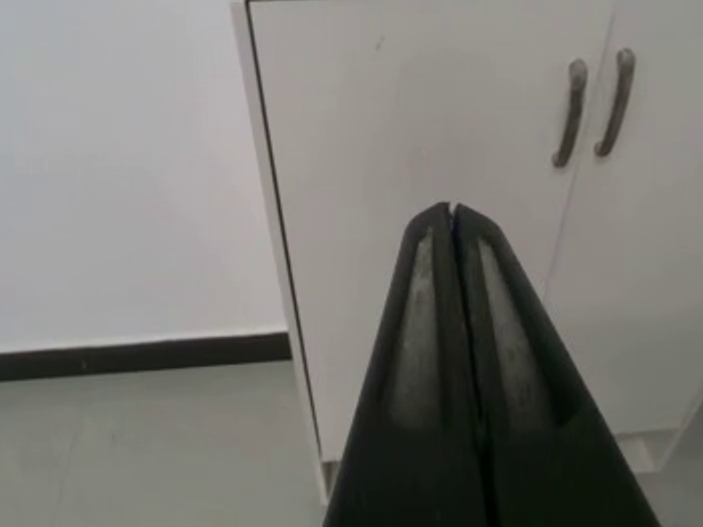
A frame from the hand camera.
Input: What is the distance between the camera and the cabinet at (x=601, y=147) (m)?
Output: 0.567 metres
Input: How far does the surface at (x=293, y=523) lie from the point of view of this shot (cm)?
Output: 107.8 centimetres
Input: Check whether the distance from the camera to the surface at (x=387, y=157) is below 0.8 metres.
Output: yes
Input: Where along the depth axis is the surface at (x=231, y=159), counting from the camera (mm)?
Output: 943 millimetres
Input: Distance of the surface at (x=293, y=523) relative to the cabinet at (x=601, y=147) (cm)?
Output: 79.8 centimetres
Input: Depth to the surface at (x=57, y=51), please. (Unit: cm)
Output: 81.5 centimetres
